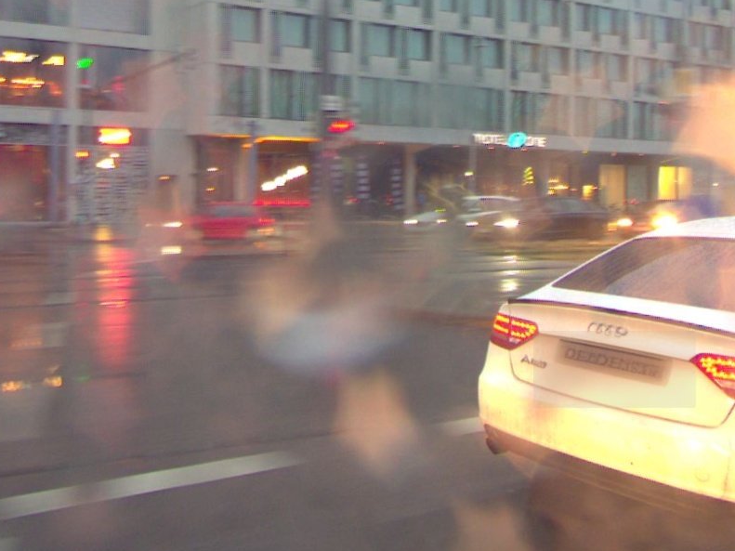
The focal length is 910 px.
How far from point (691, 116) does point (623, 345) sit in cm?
1234

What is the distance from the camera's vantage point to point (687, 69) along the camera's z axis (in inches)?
584

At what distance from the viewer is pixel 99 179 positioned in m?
41.8

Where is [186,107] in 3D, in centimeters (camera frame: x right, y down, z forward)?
(-881, -787, 4378)

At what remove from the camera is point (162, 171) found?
4401 cm

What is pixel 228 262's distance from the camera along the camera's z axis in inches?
601

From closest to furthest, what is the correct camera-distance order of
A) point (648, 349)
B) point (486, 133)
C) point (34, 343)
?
point (648, 349) → point (34, 343) → point (486, 133)

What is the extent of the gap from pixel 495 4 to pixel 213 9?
19.6 meters

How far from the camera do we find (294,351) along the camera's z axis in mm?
15267

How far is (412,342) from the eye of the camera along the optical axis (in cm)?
406

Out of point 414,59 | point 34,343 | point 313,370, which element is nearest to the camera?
point 34,343

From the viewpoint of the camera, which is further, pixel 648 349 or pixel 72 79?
pixel 72 79

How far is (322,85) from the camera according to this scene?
2129 centimetres

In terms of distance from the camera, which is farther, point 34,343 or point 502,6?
point 502,6

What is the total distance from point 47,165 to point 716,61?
94.3 feet

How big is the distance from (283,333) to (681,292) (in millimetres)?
12149

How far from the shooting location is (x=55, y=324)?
29.8ft

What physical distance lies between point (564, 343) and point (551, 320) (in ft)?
0.44

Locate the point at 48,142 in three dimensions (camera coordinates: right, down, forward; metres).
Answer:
(-13.32, -5.30, 36.54)

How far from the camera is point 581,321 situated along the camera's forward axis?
3.65 metres

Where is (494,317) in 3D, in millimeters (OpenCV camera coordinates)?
(484, 154, 3847)

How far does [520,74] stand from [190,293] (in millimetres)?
48076
